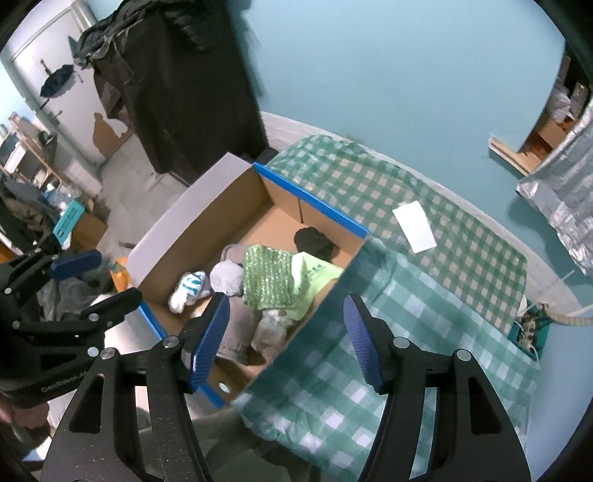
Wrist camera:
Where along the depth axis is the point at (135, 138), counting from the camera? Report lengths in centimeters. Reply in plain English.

Roughly 203.0 cm from the viewpoint.

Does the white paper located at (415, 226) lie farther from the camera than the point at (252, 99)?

nope

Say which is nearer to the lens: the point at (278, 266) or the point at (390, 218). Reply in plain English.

I'd say the point at (278, 266).

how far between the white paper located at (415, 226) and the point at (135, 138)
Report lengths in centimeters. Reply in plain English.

approx 280.6 cm

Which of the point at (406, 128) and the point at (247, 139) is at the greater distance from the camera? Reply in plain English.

That would be the point at (247, 139).

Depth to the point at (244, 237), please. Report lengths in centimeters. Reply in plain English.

About 44.1 cm from the camera.

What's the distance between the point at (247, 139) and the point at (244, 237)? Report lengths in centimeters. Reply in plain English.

Straight line: 87.7 cm.

